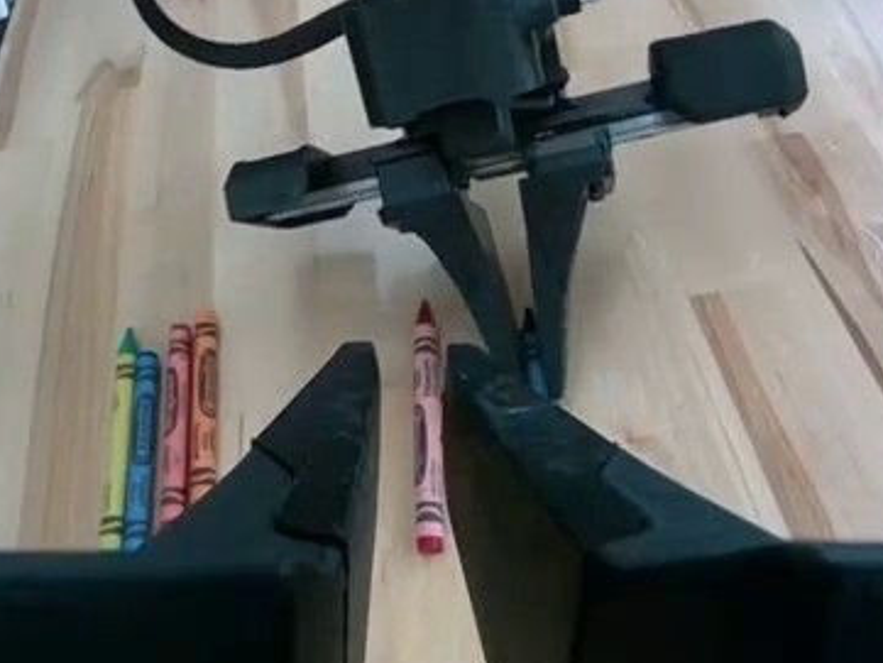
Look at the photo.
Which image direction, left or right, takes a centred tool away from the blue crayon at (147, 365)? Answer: Right
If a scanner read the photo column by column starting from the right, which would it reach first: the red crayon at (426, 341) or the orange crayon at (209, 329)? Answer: The red crayon
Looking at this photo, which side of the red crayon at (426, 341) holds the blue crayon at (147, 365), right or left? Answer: Left
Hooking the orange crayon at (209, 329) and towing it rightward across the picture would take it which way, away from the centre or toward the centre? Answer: Toward the centre
